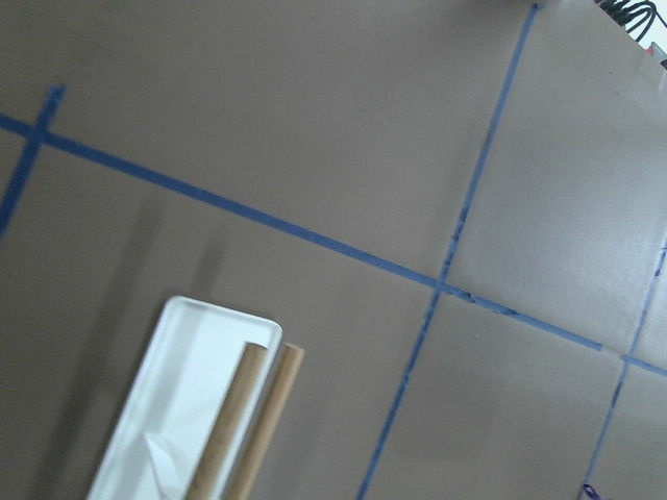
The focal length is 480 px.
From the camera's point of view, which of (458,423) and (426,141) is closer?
(426,141)

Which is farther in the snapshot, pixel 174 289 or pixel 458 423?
pixel 458 423

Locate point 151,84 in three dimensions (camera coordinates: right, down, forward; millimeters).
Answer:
(-143, -132, 381)

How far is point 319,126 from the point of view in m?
0.450

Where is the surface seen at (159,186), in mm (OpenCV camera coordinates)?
(-141, -53, 392)

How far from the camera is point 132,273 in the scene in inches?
15.36

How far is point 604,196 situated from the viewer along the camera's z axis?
0.654 m

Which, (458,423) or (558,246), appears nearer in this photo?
(458,423)

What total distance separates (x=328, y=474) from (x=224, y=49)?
0.419 metres

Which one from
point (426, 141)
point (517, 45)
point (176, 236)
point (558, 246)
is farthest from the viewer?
point (558, 246)

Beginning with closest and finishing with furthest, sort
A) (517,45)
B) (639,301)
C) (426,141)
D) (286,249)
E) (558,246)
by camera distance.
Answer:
(286,249) → (426,141) → (517,45) → (558,246) → (639,301)

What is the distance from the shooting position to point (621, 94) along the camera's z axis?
64.7cm

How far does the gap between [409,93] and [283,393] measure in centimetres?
31.9

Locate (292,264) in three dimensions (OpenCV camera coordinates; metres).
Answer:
(-0.039, 0.010, 0.454)

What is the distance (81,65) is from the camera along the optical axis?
35.7 centimetres

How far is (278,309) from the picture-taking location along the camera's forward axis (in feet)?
1.486

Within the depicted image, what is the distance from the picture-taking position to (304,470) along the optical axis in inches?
19.18

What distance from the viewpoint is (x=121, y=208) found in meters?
0.381

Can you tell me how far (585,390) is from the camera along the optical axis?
0.686 m

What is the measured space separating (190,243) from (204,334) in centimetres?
8.1

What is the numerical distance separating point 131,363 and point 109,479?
99 millimetres

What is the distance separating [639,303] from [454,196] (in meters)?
0.398

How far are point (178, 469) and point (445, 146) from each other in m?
0.409
